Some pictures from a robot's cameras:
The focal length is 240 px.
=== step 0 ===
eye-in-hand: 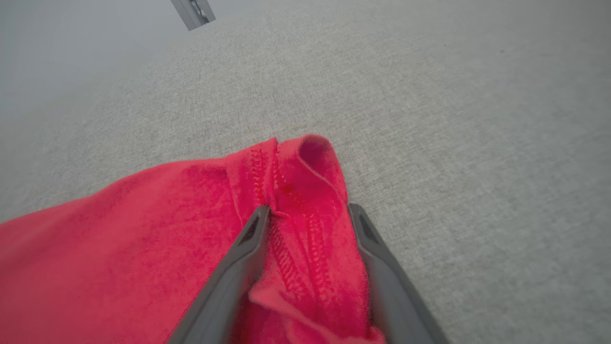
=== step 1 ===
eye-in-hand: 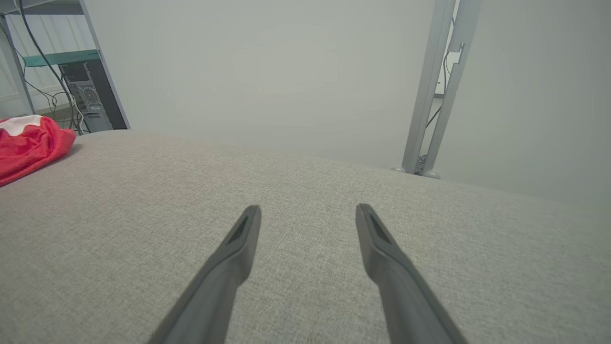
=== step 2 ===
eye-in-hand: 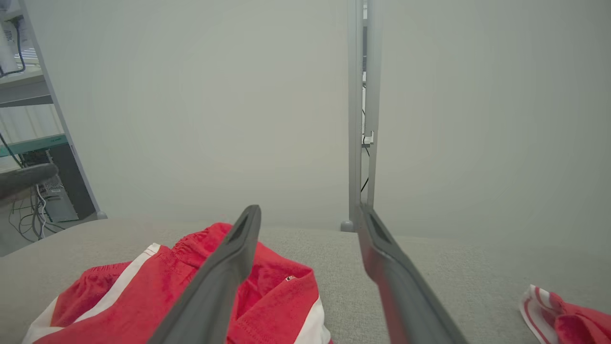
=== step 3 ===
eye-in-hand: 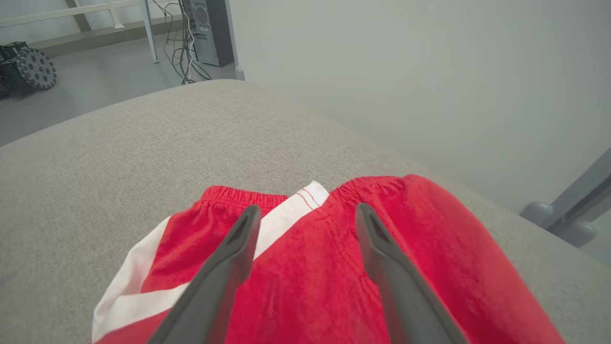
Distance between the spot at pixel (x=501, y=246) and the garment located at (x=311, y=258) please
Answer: 178 mm
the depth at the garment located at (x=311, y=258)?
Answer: 141 mm
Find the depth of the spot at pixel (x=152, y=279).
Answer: 146 mm
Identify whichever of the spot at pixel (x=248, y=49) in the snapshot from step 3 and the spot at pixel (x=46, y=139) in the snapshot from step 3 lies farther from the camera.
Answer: the spot at pixel (x=248, y=49) in the snapshot from step 3
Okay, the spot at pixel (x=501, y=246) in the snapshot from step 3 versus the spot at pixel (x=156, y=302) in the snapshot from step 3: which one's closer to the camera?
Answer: the spot at pixel (x=156, y=302) in the snapshot from step 3
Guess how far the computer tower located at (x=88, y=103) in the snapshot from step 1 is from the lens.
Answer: 1358 mm
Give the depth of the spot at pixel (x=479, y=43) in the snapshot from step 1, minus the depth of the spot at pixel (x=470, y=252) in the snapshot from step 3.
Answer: 263 mm
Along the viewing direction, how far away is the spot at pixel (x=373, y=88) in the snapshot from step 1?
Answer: 501 mm
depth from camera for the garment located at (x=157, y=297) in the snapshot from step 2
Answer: 241 mm
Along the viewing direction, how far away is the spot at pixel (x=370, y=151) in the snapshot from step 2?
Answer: 620 mm
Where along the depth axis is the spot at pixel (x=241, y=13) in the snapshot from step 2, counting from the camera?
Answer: 559 mm
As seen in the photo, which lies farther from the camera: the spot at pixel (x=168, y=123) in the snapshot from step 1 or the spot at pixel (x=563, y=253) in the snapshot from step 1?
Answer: the spot at pixel (x=168, y=123) in the snapshot from step 1
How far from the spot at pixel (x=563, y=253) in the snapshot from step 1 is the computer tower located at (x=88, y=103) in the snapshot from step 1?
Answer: 1984 mm
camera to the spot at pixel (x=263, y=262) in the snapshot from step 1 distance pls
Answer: 157 mm
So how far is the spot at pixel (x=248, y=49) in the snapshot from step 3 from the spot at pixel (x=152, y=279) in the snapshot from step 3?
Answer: 824 mm
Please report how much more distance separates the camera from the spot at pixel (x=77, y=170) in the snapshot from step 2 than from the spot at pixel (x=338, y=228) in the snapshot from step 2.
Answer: 750 mm
